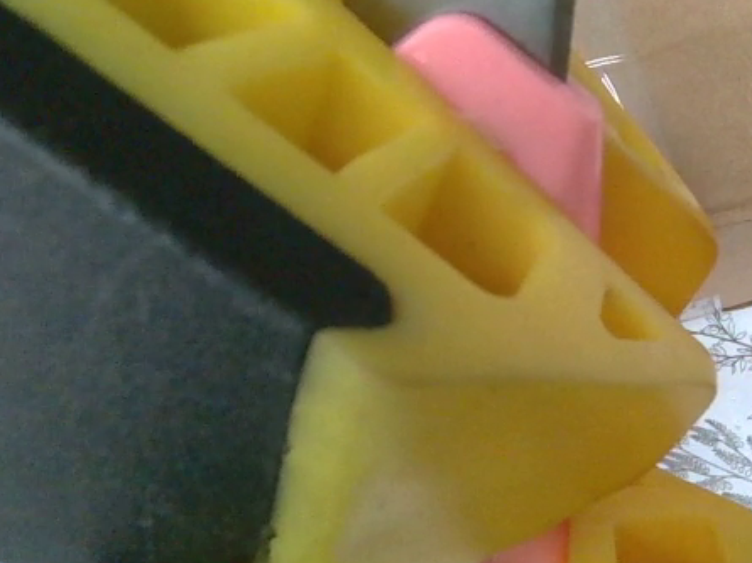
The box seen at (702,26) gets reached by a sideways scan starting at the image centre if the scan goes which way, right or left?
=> Right
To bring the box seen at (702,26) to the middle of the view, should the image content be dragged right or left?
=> Left
